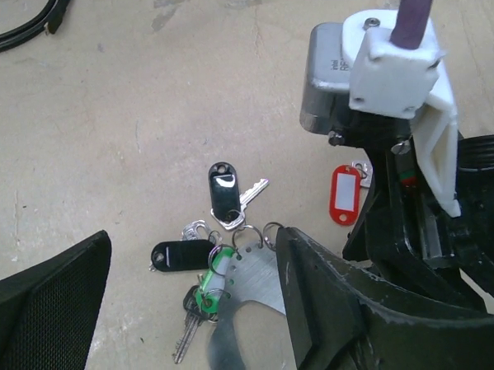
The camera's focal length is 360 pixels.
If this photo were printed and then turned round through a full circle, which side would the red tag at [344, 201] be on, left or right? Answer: right
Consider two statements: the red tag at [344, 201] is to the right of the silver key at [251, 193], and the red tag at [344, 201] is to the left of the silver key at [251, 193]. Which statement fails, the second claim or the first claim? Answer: the second claim
